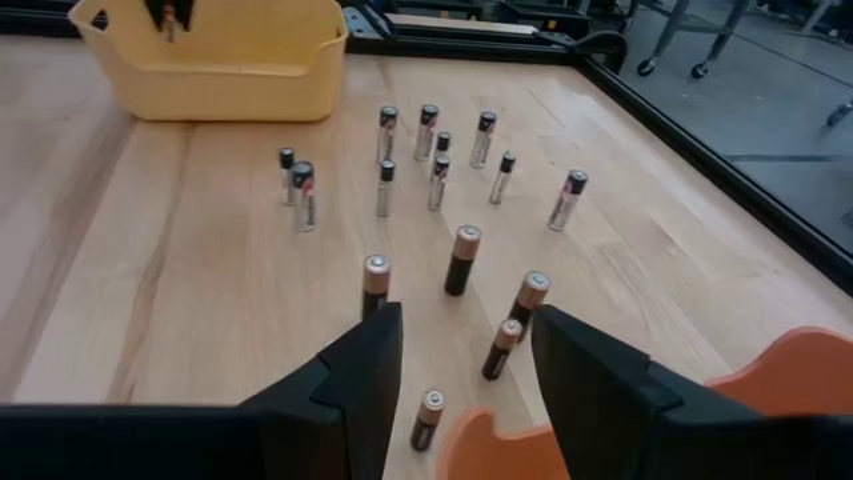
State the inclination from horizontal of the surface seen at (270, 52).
about 82 degrees
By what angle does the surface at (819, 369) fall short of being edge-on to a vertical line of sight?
about 21 degrees
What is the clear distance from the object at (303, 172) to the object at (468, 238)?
about 9 cm
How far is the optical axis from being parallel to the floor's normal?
about 48 degrees
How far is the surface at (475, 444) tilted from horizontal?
about 75 degrees
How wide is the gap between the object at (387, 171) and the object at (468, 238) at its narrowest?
about 7 cm
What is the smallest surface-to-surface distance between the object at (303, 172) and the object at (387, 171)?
about 4 cm
